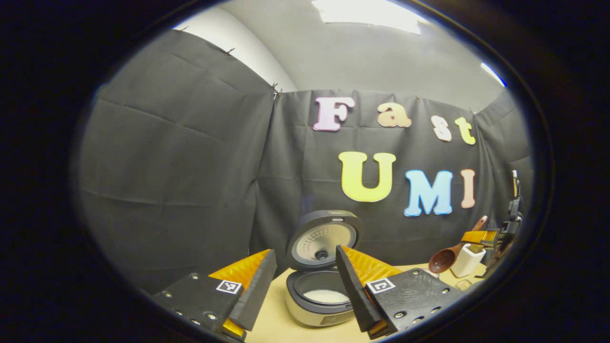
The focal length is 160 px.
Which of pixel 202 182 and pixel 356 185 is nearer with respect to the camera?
pixel 202 182

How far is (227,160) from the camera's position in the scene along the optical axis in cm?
78.5

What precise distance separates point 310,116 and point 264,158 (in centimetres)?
49.5

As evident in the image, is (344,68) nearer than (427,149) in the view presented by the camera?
No

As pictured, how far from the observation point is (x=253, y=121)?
99.7cm

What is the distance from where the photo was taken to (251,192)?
3.119 feet

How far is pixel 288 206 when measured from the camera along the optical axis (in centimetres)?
92.0

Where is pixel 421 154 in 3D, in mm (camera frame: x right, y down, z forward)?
(731, -130, 748)

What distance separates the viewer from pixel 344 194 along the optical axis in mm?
840

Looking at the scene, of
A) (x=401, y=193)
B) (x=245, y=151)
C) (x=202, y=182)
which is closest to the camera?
(x=202, y=182)

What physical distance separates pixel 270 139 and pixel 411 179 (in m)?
0.994

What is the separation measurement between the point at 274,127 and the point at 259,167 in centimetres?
36.2

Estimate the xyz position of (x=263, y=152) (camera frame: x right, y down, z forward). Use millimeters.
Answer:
(-301, -165, 1067)

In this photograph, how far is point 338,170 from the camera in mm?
898

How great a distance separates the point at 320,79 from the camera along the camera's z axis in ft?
7.761

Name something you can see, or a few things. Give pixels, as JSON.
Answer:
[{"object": "rice cooker", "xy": [314, 305]}, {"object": "white chopstick holder", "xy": [467, 261]}, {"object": "wooden spoon", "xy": [443, 259]}]

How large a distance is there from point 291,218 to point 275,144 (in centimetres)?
58.7

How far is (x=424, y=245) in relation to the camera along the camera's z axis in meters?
0.602
